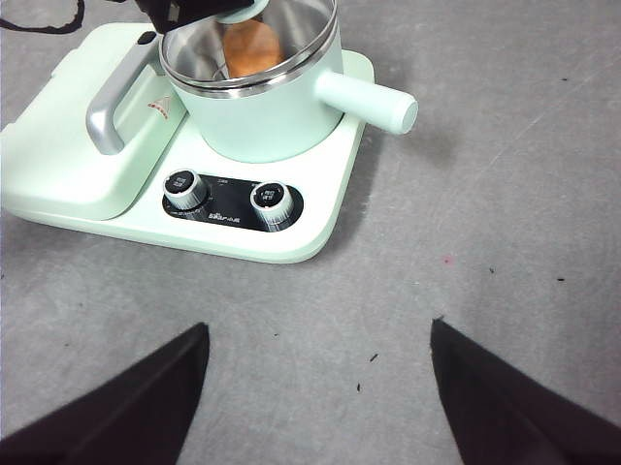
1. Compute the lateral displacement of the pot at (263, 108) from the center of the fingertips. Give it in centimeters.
The left/right displacement of the pot at (263, 108) relative to the tool tip is 4.5 cm left.
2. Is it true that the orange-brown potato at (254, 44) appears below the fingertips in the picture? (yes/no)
No.
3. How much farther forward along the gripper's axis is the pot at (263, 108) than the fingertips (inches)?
The approach depth from the fingertips to the pot at (263, 108) is about 10.3 in.
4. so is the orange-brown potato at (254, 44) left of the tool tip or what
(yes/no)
yes
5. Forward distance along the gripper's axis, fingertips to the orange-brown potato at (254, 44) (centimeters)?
The remaining forward travel before the fingers are even with the orange-brown potato at (254, 44) is 29.7 cm.
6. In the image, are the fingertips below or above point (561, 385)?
In the image, the fingertips are above point (561, 385).
